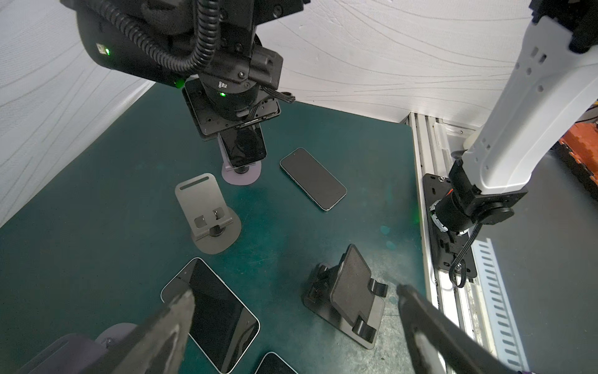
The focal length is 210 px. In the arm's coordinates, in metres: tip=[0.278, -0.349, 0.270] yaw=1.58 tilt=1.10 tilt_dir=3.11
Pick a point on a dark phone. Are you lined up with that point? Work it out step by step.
Dark phone: pixel (271, 359)
Spot straight below the gripper: (284, 328)
Offset right in the picture ~ -0.017 m
Offset up in the picture ~ -0.033 m
Picture right, in the arm's axes = (cos(yaw), sin(yaw)) = (cos(1.58), sin(1.58)) = (-0.009, 1.000)
Picture up, in the arm's axes = (-sin(yaw), cos(yaw)) = (-1.000, -0.009)
Move = offset right * picture right + offset up * picture up = -0.017 * (-0.009, 1.000) + (-0.033) * (-1.000, -0.009) = (0.033, -0.017) m
New position = tip + move = (0.278, -0.349) + (0.033, -0.017) = (0.311, -0.366) m
Length of the move = sqrt(0.033**2 + (-0.017)**2) = 0.037 m
Lined up (within 0.02 m)? 0.037 >= 0.02, so no
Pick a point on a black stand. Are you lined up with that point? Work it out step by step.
Black stand: pixel (343, 296)
Spot straight below the gripper: (284, 328)
Offset right in the picture ~ 0.064 m
Offset up in the picture ~ 0.023 m
Picture right, in the arm's axes = (cos(yaw), sin(yaw)) = (cos(1.58), sin(1.58)) = (-0.009, 1.000)
Picture up, in the arm's axes = (-sin(yaw), cos(yaw)) = (-1.000, -0.009)
Move = offset right * picture right + offset up * picture up = 0.064 * (-0.009, 1.000) + 0.023 * (-1.000, -0.009) = (-0.024, 0.064) m
New position = tip + move = (0.278, -0.349) + (-0.024, 0.064) = (0.254, -0.285) m
Length of the move = sqrt((-0.024)**2 + 0.064**2) = 0.068 m
Lined up (within 0.02 m)? 0.068 >= 0.02, so no
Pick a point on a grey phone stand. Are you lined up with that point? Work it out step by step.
Grey phone stand: pixel (215, 222)
Spot straight below the gripper: (284, 328)
Offset right in the picture ~ -0.111 m
Offset up in the picture ~ 0.125 m
Picture right, in the arm's axes = (cos(yaw), sin(yaw)) = (cos(1.58), sin(1.58)) = (-0.009, 1.000)
Picture up, in the arm's axes = (-sin(yaw), cos(yaw)) = (-1.000, -0.009)
Move = offset right * picture right + offset up * picture up = -0.111 * (-0.009, 1.000) + 0.125 * (-1.000, -0.009) = (-0.124, -0.112) m
New position = tip + move = (0.278, -0.349) + (-0.124, -0.112) = (0.154, -0.461) m
Length of the move = sqrt((-0.124)**2 + (-0.112)**2) = 0.167 m
Lined up (within 0.02 m)? 0.167 >= 0.02, so no
